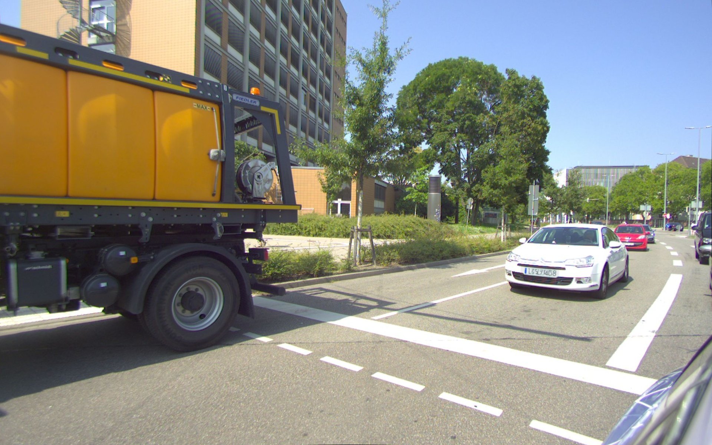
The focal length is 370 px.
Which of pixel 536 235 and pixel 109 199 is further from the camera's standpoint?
pixel 536 235

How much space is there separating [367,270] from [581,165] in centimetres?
3606

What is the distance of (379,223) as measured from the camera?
903 inches

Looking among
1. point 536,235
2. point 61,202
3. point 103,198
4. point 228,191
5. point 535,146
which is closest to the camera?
point 61,202

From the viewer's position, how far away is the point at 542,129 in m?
35.1

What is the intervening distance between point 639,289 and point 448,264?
517 cm

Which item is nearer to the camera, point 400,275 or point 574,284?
point 574,284

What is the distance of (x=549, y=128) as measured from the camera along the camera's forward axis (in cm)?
3738

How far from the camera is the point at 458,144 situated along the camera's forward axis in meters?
40.3

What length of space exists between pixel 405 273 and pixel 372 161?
124 inches

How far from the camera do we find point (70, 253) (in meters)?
3.66

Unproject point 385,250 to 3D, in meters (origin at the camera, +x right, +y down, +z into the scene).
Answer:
(1.17, 1.06, 12.43)

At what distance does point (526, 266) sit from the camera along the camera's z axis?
24.4 ft

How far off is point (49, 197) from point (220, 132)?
3656 mm

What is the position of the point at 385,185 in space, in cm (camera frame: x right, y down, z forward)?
(394, -355, 4206)

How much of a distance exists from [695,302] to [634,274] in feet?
12.7

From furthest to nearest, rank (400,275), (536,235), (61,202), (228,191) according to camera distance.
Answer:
(400,275), (536,235), (228,191), (61,202)

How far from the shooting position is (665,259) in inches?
569

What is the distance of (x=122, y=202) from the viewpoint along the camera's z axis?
146 inches

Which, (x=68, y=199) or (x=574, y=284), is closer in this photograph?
(x=68, y=199)

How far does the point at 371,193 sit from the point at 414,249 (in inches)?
912

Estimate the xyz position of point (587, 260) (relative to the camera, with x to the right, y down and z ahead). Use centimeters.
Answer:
(451, 78, 702)

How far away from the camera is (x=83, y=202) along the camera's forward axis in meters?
3.47
